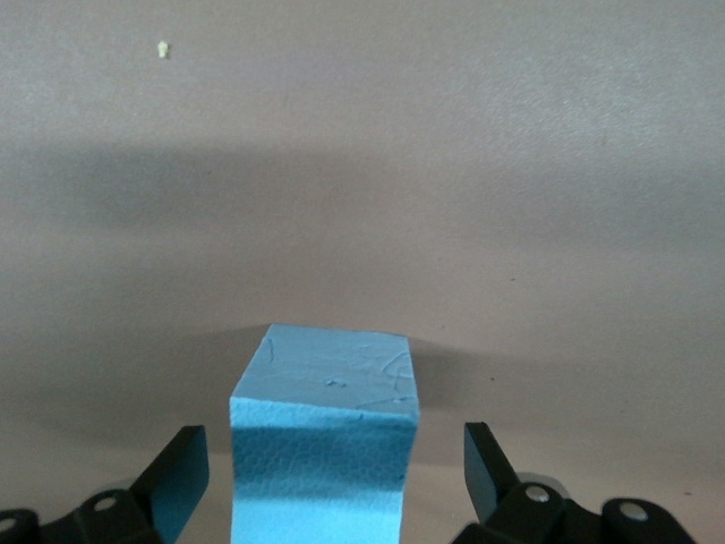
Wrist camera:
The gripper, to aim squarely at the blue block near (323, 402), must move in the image up.
